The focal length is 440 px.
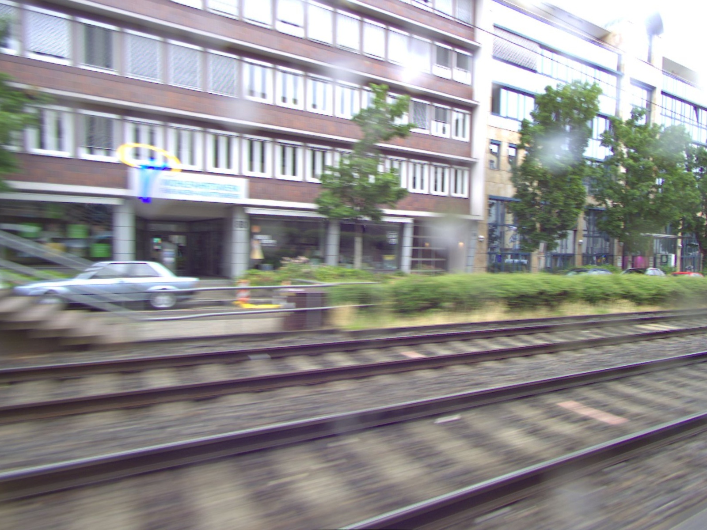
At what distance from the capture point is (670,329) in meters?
9.86

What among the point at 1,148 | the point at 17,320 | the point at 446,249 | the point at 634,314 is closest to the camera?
the point at 17,320

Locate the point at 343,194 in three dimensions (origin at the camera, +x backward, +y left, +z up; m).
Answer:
(-20.16, 0.48, 3.12)

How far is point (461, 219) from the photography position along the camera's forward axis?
26.5 m

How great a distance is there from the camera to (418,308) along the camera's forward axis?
1021 centimetres

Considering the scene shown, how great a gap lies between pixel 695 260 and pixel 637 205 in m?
19.1

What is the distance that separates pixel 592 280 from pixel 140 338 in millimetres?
12817

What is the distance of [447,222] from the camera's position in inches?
1091

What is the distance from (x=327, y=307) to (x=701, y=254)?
38.2m

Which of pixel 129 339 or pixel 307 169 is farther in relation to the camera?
pixel 307 169

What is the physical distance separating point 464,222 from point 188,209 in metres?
15.6

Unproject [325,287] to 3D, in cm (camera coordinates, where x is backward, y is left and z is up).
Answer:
(-946, 60, -47)

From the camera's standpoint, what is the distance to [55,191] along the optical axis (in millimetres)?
15686

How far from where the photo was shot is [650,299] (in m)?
15.1

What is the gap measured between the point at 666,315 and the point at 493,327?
23.4ft

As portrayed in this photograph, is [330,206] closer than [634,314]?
No

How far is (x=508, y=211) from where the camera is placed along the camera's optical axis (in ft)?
94.0

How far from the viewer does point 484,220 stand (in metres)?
26.8

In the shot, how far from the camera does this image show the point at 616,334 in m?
8.81

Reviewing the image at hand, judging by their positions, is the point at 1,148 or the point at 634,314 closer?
the point at 634,314

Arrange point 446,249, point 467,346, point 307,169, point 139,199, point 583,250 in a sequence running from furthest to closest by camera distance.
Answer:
point 583,250, point 446,249, point 307,169, point 139,199, point 467,346

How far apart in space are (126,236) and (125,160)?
281 centimetres

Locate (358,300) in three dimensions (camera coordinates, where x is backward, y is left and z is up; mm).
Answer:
(-9468, -120, -732)
